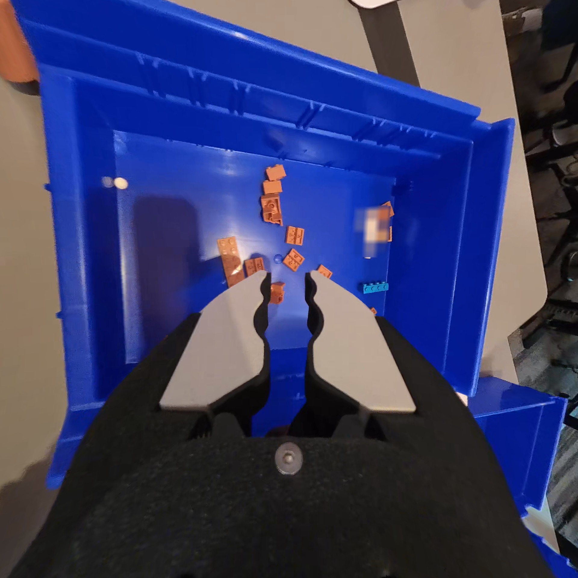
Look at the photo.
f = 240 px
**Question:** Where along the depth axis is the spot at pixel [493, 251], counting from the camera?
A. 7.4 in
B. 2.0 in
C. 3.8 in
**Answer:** A.

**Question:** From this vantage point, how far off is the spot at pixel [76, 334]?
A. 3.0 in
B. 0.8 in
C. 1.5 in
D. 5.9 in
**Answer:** D.

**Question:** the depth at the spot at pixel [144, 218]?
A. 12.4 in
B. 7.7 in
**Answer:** B.

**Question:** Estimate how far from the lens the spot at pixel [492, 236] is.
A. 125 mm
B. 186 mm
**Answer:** B.

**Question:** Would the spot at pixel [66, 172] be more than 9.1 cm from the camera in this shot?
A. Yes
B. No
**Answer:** A.

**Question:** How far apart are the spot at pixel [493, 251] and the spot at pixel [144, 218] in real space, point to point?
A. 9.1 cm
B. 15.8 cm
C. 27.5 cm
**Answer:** C.

